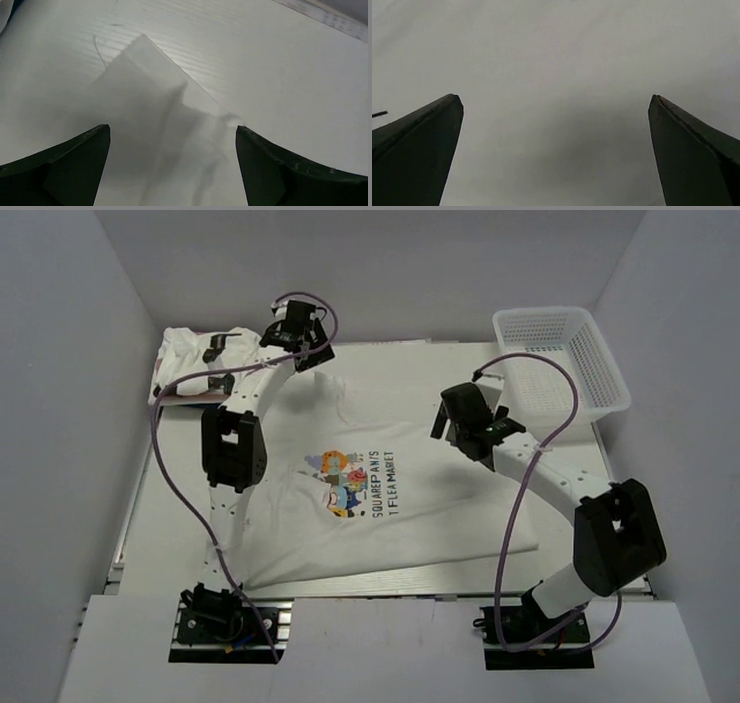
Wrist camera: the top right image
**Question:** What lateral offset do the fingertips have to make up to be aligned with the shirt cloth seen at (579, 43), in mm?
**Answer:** Roughly 12 millimeters right.

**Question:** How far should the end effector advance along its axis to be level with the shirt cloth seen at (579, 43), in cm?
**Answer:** 9.3 centimeters along the approach axis.

